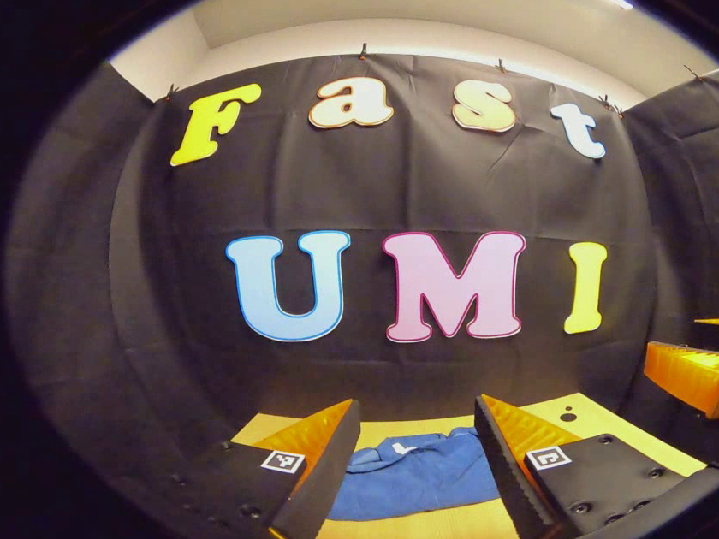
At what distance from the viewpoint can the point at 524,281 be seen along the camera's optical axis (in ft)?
1.765

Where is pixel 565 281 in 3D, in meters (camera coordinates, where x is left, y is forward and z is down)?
(-0.489, 0.521, 0.028)

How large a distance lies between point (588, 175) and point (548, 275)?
1.162ft

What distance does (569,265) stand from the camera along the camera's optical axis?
1.699ft

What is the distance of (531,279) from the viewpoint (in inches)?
21.11

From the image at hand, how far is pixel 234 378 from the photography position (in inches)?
25.21

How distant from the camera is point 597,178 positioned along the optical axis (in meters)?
0.495

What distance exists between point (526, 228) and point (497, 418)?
0.579 m

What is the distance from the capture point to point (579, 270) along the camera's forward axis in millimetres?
511

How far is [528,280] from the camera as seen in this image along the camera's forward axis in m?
0.537

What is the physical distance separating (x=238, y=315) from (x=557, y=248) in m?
0.794

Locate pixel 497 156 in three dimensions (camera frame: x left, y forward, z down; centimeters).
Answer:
(-31.1, 53.8, -31.4)

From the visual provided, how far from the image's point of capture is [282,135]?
0.577 metres

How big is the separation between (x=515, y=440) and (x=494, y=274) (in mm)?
533

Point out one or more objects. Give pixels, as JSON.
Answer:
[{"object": "blue garment", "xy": [412, 473]}, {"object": "black cloth wall", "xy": [412, 190]}]
